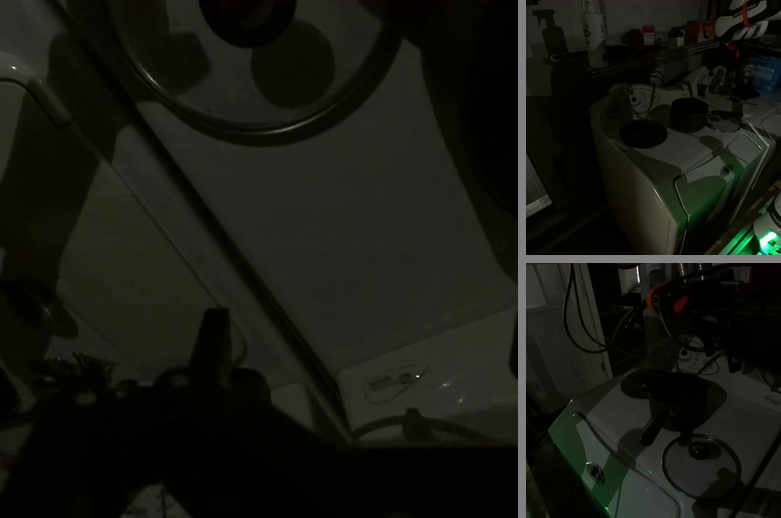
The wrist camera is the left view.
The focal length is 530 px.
From where the picture was taken, pixel (117, 168) is about 40.5 cm away.
Between pixel (400, 270) and pixel (354, 55), the one lying at greater depth is pixel (400, 270).
From the viewpoint of this photo, pixel (79, 30) is 35.6 cm away.
From the camera's viewpoint, the farther of pixel (37, 92) and pixel (218, 255) is pixel (218, 255).
Pixel (37, 92) and pixel (160, 309) sit about 20.5 cm from each other.
